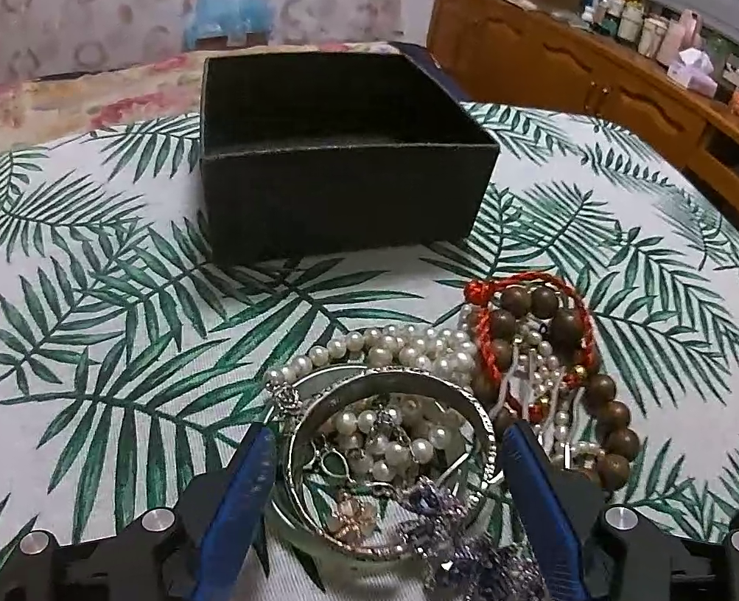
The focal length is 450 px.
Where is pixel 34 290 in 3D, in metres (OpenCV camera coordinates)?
(-0.159, -0.006, 0.172)

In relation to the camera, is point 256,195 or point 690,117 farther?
point 690,117

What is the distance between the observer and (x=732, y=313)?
22.7cm

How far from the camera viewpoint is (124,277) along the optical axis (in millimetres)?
184

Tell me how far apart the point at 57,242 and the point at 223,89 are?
129mm

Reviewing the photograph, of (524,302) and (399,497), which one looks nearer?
(399,497)

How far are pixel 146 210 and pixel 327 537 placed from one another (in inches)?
7.29

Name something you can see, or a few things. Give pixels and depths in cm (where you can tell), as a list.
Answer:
- silver bangle (391, 463)
- palm-leaf cloth (22, 345): 15.2 cm

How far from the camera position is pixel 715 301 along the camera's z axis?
232 mm

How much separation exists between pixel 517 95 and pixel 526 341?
5.536 feet

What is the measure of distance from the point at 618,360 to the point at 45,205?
31.9 centimetres

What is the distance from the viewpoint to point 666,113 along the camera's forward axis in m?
1.009

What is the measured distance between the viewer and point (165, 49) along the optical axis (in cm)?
162.2

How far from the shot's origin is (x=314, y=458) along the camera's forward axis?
0.140 meters

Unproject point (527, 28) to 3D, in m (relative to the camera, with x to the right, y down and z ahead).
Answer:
(0.579, -1.033, 1.413)

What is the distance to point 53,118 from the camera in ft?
2.876

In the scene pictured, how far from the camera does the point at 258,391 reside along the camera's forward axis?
15.8 cm
